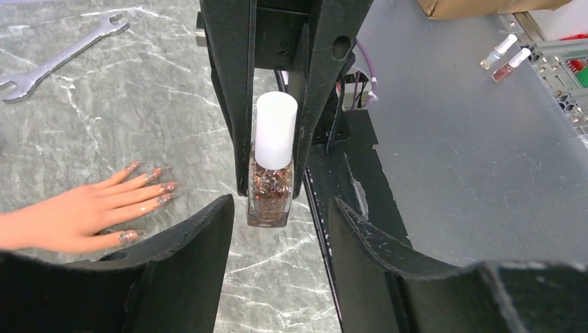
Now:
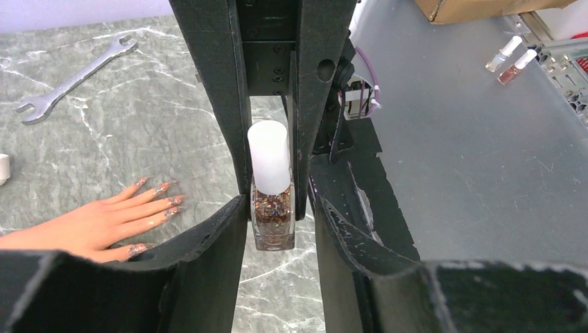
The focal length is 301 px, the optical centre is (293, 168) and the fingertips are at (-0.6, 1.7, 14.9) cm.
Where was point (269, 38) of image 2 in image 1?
[283, 7]
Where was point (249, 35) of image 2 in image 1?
[263, 1]
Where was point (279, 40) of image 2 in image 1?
[293, 11]
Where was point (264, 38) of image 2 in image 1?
[278, 6]
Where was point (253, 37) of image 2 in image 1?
[267, 4]
